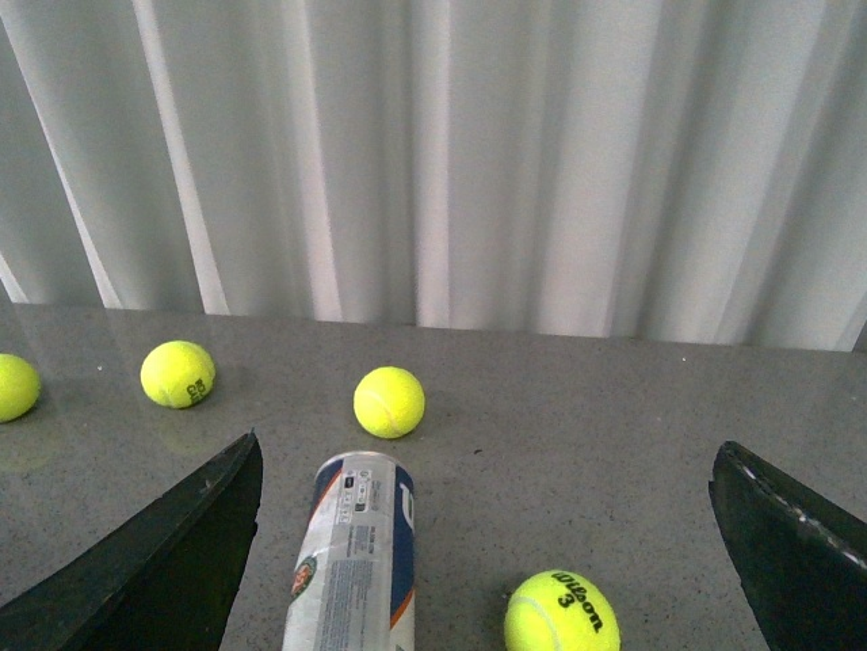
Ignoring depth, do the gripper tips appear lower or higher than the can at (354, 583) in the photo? higher
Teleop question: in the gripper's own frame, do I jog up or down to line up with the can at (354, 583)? down
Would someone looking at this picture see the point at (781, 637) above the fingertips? no
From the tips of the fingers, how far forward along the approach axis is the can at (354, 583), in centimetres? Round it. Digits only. 12
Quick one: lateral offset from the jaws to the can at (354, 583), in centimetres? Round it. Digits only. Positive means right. -5
